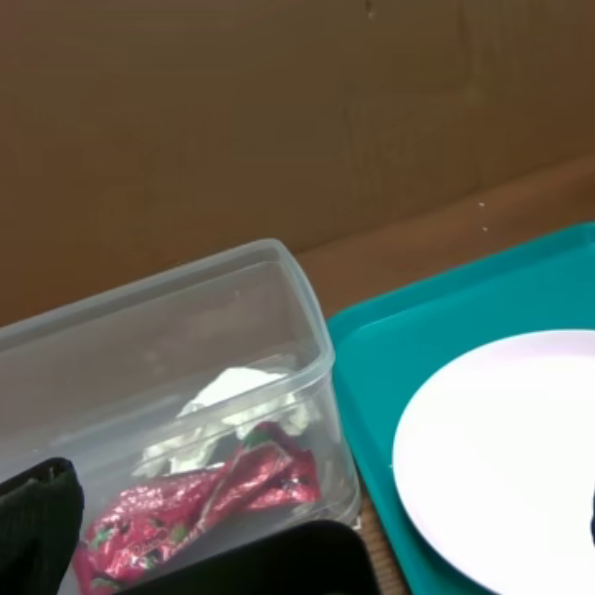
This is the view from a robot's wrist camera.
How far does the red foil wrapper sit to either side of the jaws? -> Left by 9.6 cm
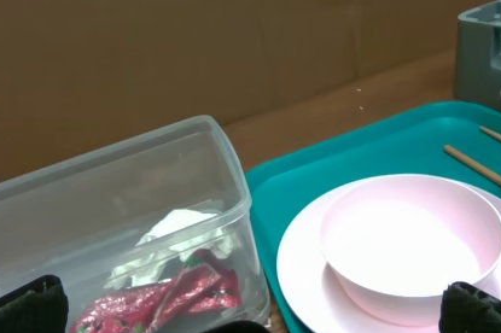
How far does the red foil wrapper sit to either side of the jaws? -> Left by 9.7 cm
